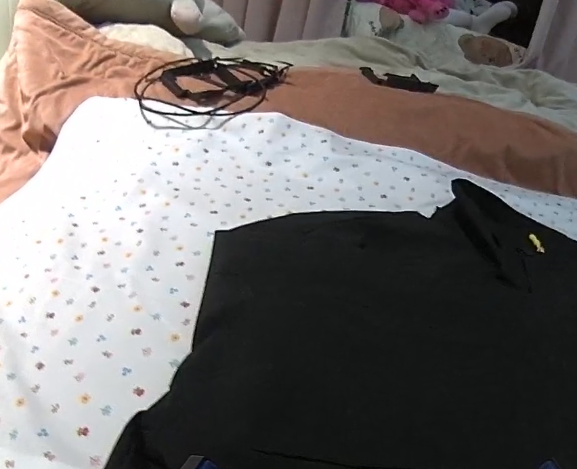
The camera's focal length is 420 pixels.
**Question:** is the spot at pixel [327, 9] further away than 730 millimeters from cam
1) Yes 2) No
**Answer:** 1

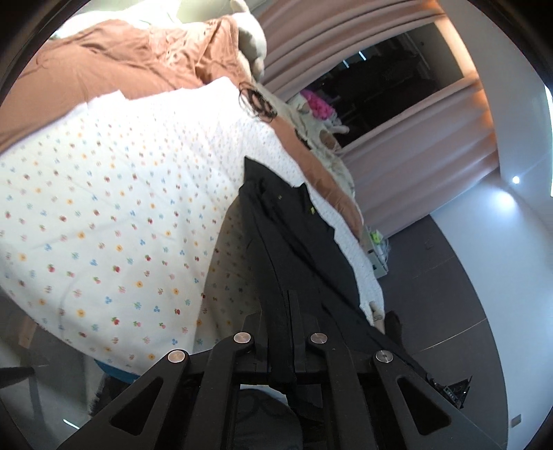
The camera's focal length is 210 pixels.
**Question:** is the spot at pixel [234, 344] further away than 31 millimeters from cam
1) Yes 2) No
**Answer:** 1

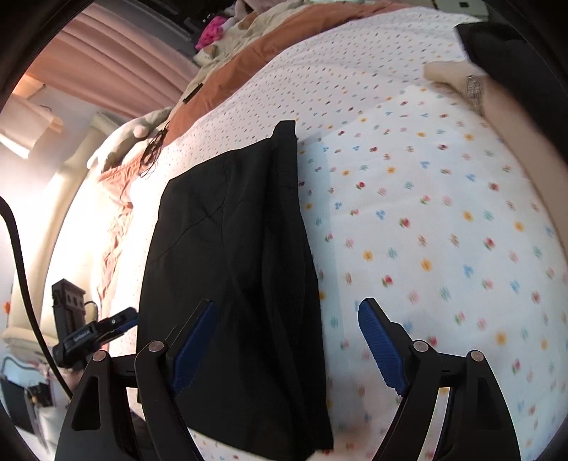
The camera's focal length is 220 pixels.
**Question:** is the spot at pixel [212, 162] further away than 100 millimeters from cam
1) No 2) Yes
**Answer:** 2

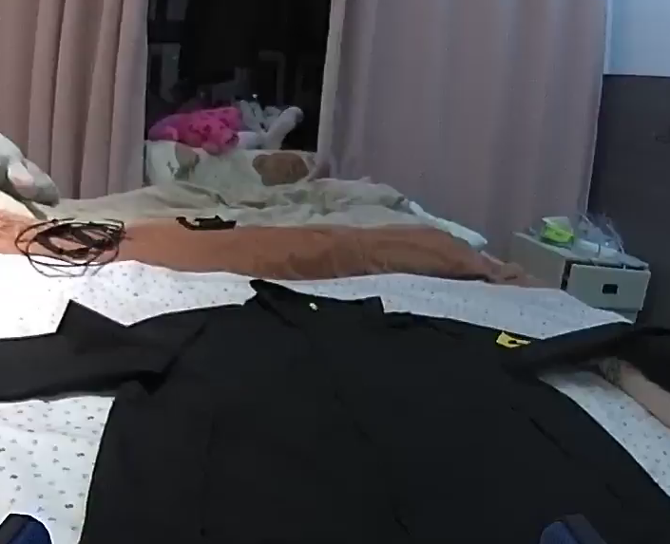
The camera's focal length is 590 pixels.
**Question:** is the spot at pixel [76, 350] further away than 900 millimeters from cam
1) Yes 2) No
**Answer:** 2

